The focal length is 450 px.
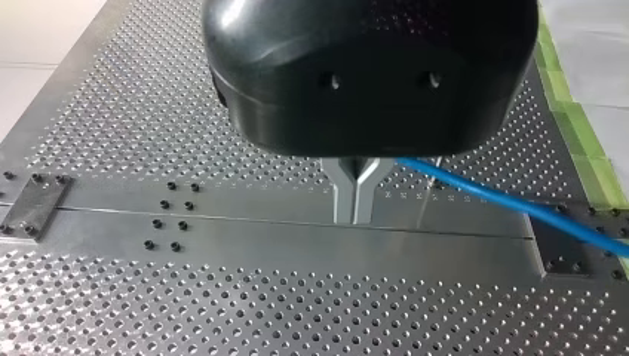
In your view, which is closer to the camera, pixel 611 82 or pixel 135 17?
pixel 611 82

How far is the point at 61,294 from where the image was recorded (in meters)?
0.481

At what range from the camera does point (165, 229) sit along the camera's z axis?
53.4cm

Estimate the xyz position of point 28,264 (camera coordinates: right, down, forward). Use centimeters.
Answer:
(-32.3, 8.1, 50.2)

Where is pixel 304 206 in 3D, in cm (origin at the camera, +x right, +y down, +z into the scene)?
(-1.8, 1.8, 56.0)

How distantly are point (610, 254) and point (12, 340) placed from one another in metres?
0.645

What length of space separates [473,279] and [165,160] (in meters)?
0.417

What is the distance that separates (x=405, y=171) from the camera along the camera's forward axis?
23.75 inches

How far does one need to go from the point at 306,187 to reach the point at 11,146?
1.350ft

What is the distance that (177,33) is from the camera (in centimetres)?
81.0

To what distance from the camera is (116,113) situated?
667 mm

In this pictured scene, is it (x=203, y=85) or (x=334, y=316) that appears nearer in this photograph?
(x=334, y=316)

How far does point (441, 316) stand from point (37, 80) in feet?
2.340

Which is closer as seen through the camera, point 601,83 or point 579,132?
point 579,132

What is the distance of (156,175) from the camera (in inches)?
23.21

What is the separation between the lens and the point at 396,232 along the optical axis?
1.766 ft

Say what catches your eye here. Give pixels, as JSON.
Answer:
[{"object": "cable", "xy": [503, 199]}]

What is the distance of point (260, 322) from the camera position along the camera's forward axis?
46.2 centimetres
